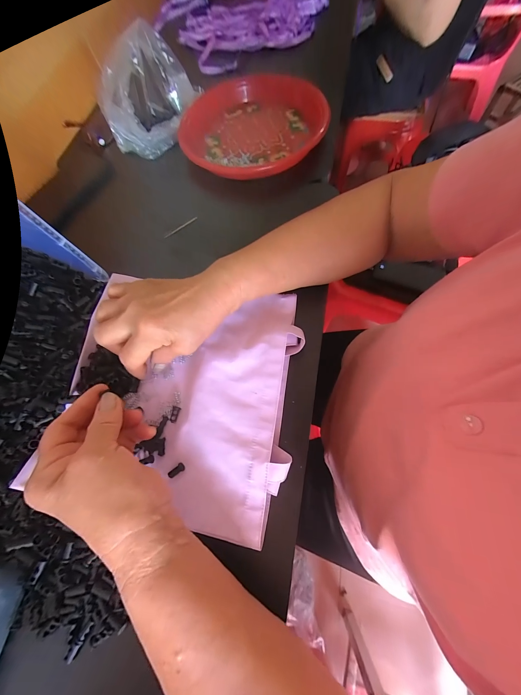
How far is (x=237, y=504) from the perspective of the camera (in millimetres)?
230

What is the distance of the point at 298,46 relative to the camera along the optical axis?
53.5cm

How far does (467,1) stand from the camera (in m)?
0.641

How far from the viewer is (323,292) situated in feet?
1.027

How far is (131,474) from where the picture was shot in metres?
0.184

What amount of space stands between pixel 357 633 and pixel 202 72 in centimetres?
142.9

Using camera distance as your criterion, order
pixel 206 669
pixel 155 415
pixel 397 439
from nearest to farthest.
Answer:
pixel 206 669 → pixel 397 439 → pixel 155 415

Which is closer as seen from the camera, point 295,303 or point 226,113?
point 295,303

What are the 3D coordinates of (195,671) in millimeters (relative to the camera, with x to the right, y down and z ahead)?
(-38, 190, 150)

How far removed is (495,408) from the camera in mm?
165

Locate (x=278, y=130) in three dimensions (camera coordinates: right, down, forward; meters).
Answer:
(0.029, -0.352, 0.415)

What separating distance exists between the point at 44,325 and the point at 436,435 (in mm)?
417

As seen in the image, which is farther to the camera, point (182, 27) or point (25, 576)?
point (182, 27)

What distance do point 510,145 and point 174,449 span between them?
1.231ft

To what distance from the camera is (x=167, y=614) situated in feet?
0.507

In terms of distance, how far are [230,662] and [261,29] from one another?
893mm

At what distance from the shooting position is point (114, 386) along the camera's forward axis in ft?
0.937

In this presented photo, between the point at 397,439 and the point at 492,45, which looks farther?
the point at 492,45

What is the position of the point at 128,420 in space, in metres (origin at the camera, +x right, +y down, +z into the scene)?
(-0.125, 0.069, 0.242)

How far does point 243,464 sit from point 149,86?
0.595 meters

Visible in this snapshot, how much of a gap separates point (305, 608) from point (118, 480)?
0.881m

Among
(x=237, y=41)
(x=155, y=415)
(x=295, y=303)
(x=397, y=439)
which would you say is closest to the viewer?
(x=397, y=439)

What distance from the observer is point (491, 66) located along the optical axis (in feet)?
3.859
